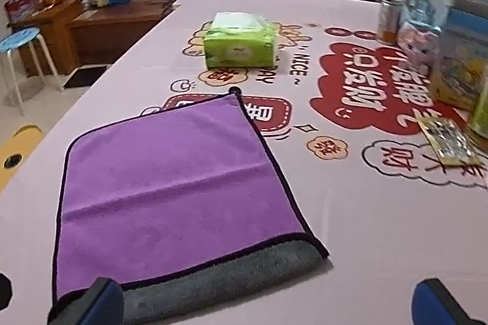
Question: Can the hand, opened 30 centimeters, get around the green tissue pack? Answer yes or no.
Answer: Yes

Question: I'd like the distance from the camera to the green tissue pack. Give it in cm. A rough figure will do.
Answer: Looks like 63 centimeters.

